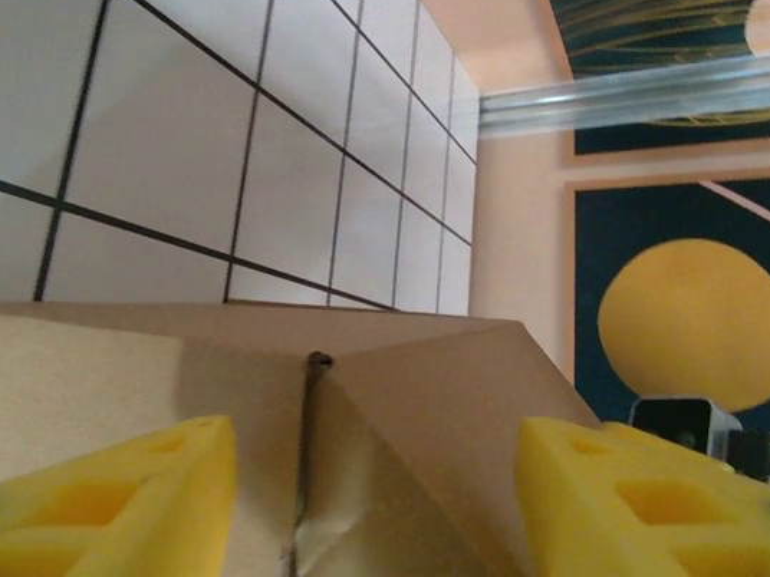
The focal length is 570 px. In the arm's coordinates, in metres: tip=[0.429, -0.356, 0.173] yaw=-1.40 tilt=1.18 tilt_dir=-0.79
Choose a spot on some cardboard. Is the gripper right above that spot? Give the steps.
Cardboard: pixel (19, 389)
Spot straight below the gripper: (322, 435)
Error right in the image ≈ 0.004 m
Error up in the image ≈ -0.001 m
Image right, in the arm's axes = (cos(yaw), sin(yaw)) = (cos(-1.40), sin(-1.40)) = (0.170, -0.985)
Image up, in the arm's axes = (-sin(yaw), cos(yaw)) = (0.985, 0.170)
Move = error right * image right + error up * image up = 0.004 * (0.170, -0.985) + (-0.001) * (0.985, 0.170) = (0.000, -0.004) m
Target = tip + move = (0.429, -0.356) + (0.000, -0.004) = (0.429, -0.360) m
Length of the move = sqrt(0.000^2 + (-0.004)^2) = 0.004 m
Lined up (within 0.02 m)? 0.004 < 0.02, so yes
